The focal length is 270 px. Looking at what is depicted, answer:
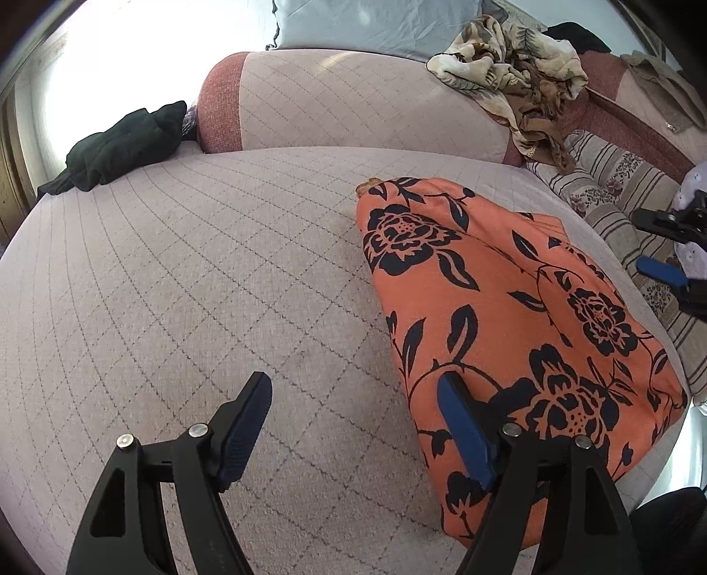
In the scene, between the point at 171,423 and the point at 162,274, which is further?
the point at 162,274

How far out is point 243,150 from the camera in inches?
17.02

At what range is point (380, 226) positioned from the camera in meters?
0.19

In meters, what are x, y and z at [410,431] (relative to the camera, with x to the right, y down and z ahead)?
(0.034, 0.074, 0.142)

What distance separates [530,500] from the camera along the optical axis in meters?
0.04

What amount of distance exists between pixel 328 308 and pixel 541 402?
14.9 cm

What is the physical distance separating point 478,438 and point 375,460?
0.08 metres

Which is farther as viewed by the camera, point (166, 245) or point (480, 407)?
point (166, 245)

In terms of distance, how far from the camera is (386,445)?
0.445ft

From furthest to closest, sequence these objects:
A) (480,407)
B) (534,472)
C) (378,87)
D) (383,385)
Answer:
(378,87)
(383,385)
(480,407)
(534,472)

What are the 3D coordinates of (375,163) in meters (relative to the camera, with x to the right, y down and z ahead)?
(0.037, -0.216, 0.381)

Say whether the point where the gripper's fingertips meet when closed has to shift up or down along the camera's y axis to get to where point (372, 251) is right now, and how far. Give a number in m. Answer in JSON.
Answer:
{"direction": "up", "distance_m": 0.071}

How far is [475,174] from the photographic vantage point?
1.397ft

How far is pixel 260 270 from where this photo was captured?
0.691ft

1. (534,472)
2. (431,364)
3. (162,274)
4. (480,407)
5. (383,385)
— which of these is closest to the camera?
(534,472)

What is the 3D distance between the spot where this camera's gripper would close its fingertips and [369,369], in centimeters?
3.9

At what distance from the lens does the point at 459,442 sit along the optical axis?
0.08 metres

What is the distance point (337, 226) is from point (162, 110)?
0.47 m

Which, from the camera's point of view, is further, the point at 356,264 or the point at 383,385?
the point at 356,264

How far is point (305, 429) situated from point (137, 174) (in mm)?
483

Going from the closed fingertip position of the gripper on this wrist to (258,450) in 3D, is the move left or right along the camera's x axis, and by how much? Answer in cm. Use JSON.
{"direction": "left", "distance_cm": 5.0}

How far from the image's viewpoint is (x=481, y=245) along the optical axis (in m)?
0.16

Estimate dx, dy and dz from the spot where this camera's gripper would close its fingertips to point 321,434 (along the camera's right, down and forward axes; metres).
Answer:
(-0.017, 0.037, 0.006)

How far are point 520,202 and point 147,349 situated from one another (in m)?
0.52

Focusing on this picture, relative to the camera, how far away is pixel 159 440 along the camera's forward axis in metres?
0.12

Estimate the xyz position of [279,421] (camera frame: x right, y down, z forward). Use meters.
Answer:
(-0.041, 0.066, 0.138)

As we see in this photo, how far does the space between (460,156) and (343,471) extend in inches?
25.31
